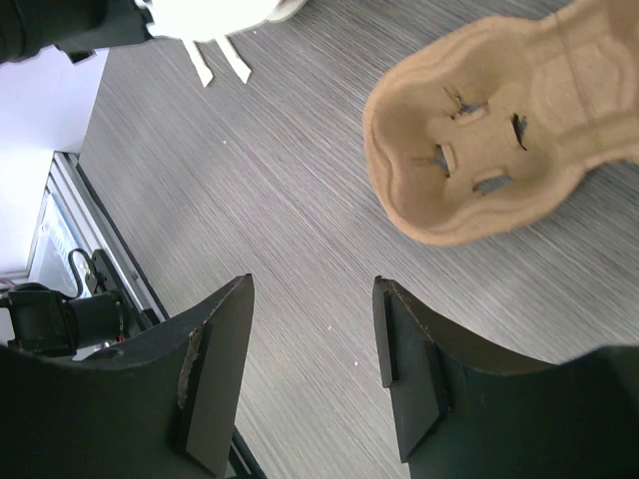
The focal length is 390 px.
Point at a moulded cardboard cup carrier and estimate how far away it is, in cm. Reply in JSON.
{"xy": [499, 130], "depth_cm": 22.4}
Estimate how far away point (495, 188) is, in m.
0.23
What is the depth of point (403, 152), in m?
0.23
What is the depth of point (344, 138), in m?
0.30
